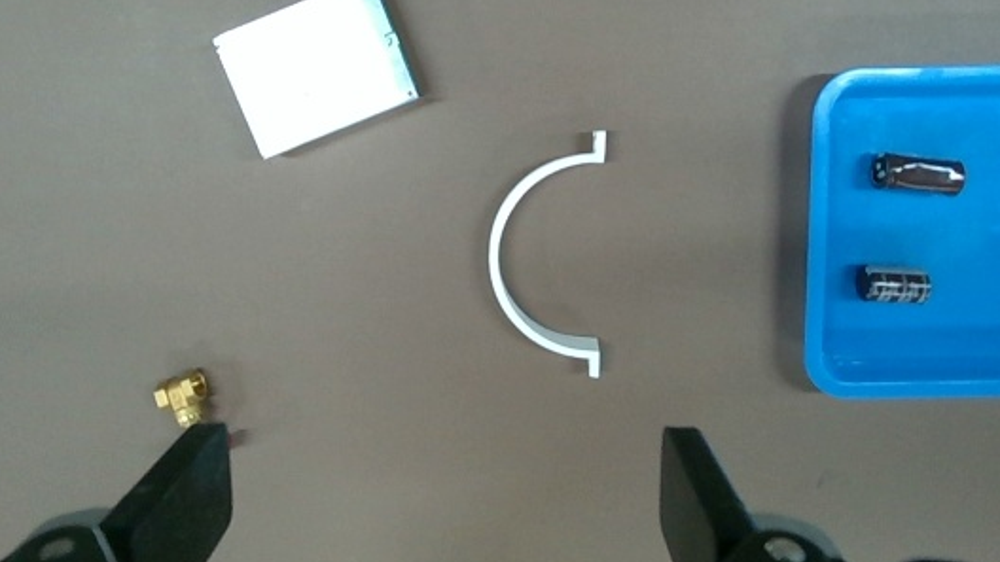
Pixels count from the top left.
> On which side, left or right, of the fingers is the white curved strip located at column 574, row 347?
right
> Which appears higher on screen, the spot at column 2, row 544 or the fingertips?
the fingertips
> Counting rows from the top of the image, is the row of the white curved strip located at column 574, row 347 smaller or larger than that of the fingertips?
smaller
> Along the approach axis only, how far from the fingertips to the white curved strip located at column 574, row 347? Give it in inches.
approximately 17 inches
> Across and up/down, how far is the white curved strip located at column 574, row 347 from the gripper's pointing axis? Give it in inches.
3 inches to the right, 4 inches down
